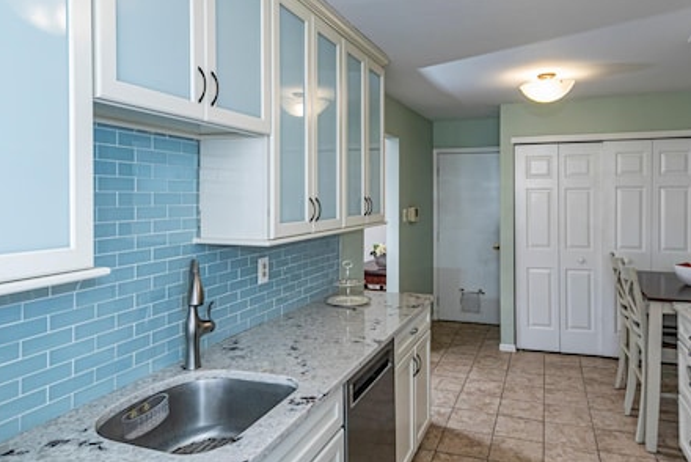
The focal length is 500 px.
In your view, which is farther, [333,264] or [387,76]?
[387,76]

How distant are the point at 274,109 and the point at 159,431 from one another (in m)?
1.17

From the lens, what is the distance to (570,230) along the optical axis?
4.49 metres

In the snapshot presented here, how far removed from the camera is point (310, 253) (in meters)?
2.82

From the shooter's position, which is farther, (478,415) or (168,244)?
(478,415)

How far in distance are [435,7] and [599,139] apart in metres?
2.74

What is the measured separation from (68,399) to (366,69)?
7.16 feet

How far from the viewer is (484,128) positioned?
5577 mm

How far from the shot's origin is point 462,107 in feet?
16.0

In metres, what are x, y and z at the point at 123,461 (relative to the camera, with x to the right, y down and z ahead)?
(-0.50, 0.52, 1.15)

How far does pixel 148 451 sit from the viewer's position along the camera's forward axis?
47.2 inches

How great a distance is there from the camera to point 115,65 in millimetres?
1246

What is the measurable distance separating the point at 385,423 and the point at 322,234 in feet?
2.84

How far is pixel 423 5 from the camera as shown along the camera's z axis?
2347 mm

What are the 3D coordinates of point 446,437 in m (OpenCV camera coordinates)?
(0.63, 1.28, 2.98)

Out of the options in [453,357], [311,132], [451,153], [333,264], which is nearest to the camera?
[311,132]

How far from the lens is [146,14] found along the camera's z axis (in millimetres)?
1369

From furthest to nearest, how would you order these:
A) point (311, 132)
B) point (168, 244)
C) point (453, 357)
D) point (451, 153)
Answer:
point (451, 153) → point (453, 357) → point (311, 132) → point (168, 244)

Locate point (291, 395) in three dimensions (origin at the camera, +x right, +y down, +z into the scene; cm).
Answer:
(-16, 50, 152)

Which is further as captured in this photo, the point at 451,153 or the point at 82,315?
the point at 451,153

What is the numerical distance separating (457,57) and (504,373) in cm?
258

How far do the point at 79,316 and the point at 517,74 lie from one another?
10.5ft

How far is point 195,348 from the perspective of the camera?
5.75 ft
